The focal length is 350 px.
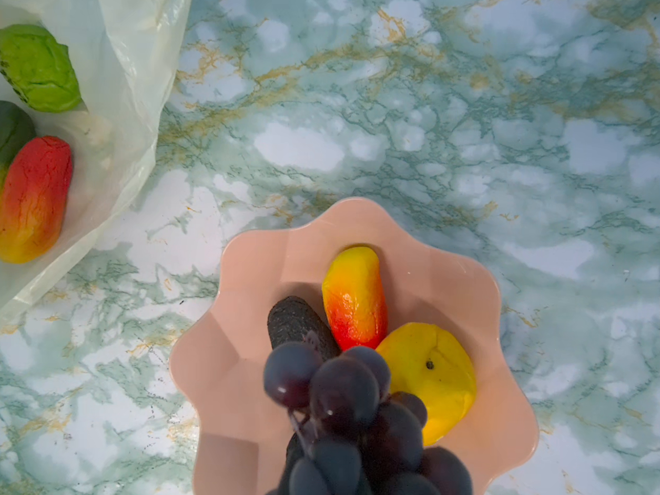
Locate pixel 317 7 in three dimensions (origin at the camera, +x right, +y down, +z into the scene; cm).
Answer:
(-1.3, -20.9, 34.0)

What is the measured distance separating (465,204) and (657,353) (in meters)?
0.175

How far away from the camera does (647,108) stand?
29.0cm

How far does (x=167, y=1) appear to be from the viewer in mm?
201

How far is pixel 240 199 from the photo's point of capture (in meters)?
0.333

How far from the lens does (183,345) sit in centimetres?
25.9

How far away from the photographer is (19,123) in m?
0.347

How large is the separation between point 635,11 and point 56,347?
0.592 meters

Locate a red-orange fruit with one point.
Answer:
(32, 200)

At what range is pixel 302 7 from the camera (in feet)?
1.122

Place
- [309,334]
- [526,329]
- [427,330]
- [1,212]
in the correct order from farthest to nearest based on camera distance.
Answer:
1. [1,212]
2. [526,329]
3. [309,334]
4. [427,330]

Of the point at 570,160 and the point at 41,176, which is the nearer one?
the point at 570,160

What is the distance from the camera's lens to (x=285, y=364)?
3.81 inches

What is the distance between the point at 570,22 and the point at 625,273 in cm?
19.5

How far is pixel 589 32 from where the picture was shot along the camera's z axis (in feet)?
0.989

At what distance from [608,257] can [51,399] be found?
1.719 feet

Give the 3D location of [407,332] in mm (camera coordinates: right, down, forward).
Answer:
(52, 54, 236)

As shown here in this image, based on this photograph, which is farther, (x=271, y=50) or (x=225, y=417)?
(x=271, y=50)
